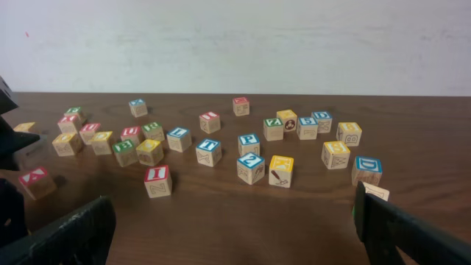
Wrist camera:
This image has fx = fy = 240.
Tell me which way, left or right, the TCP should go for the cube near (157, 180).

My answer: left.

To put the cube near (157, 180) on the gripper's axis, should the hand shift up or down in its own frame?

Move down.

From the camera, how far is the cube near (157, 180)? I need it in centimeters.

Around 31.7 cm.

